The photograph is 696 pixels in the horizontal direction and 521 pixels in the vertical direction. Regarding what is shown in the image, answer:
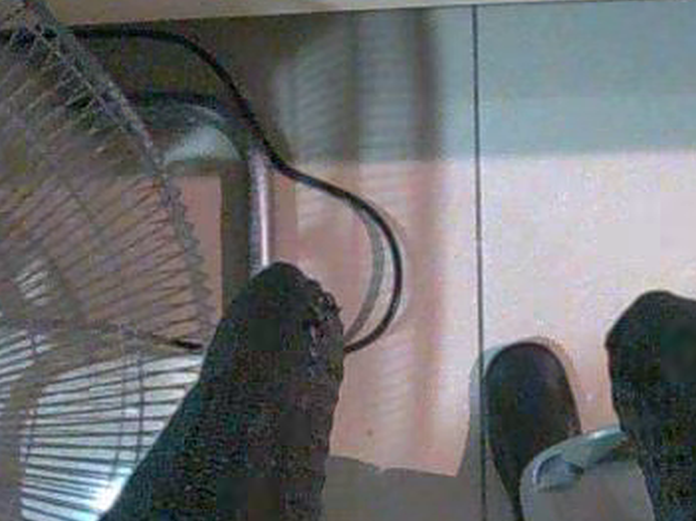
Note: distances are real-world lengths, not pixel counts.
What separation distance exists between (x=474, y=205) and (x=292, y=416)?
1.841 ft

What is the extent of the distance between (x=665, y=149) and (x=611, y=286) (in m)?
0.11

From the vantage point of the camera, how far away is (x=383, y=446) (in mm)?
639

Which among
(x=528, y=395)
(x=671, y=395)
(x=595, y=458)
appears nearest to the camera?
(x=671, y=395)

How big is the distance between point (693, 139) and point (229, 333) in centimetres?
58.8

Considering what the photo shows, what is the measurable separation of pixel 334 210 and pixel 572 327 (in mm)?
209

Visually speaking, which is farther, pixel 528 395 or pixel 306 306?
pixel 528 395

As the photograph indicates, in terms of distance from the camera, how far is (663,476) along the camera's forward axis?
0.276 ft

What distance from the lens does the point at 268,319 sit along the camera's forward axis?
8.9 centimetres

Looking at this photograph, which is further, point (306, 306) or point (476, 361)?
point (476, 361)

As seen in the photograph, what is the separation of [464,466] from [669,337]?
56.7cm

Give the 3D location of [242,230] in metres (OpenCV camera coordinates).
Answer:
(-0.083, -0.023, 0.650)

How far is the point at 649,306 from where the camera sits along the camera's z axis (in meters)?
0.10

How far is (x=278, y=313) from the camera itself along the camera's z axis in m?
0.09

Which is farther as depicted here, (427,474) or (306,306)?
(427,474)

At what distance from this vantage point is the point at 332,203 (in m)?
0.65

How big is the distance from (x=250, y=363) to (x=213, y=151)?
0.59 m

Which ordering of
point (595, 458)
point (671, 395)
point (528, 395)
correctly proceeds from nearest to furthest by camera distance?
point (671, 395) < point (595, 458) < point (528, 395)

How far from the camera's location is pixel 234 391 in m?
0.08

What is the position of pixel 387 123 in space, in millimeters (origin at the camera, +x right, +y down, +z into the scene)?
(32, -107, 638)

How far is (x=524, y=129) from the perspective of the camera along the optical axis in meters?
0.62

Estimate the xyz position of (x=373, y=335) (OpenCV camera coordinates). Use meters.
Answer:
(0.021, 0.061, 0.641)

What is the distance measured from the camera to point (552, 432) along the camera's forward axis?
0.58 meters
